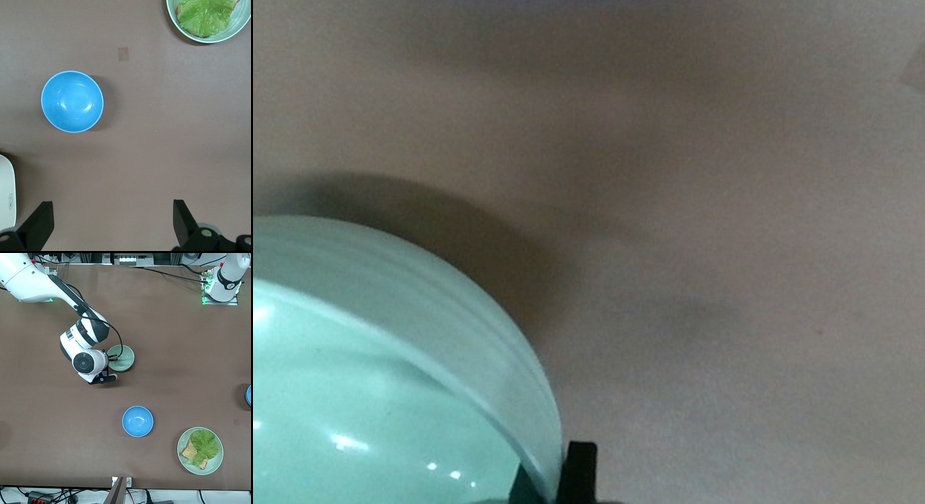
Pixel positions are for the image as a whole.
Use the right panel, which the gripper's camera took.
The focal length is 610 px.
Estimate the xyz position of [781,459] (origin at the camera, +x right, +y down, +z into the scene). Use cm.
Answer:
(6.2, 6.7, 19.3)

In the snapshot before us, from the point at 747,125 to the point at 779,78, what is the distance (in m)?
0.013

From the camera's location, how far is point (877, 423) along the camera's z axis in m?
0.178

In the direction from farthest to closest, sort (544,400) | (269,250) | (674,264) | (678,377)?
(678,377), (674,264), (544,400), (269,250)

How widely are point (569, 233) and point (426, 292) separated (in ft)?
0.169

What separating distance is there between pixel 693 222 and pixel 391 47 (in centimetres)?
8.6

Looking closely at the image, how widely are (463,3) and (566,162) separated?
4.4 centimetres

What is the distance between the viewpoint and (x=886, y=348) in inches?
6.45

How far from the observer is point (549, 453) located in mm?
132

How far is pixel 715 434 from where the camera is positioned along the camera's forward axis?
193 millimetres

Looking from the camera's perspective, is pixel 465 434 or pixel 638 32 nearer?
pixel 638 32

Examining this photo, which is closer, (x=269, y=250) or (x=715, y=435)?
(x=269, y=250)

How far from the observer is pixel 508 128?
0.153m

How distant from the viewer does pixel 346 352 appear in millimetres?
178

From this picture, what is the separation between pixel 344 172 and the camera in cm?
16.9

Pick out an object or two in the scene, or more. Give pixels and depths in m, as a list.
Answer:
- bowl (303, 398): 0.182 m

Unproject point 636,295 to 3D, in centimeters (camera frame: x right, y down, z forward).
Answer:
(1.4, 1.2, 17.1)

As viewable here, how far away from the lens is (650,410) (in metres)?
0.193
